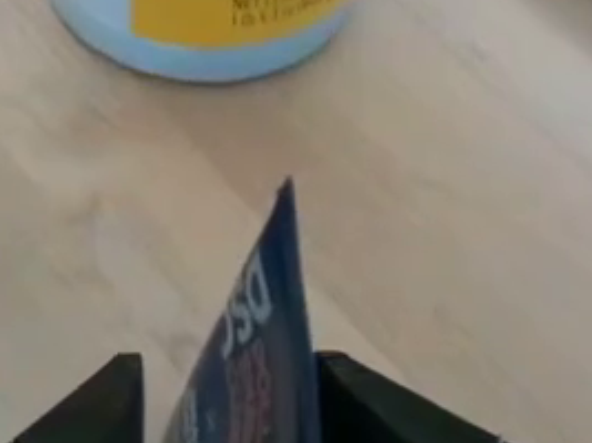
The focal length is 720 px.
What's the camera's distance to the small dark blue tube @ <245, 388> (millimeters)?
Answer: 106 millimeters
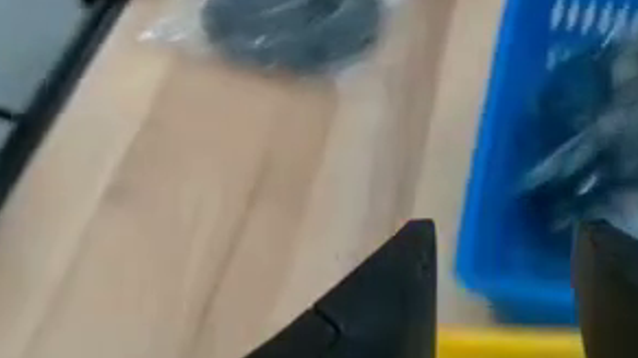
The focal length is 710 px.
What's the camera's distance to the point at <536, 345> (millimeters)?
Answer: 199 millimeters
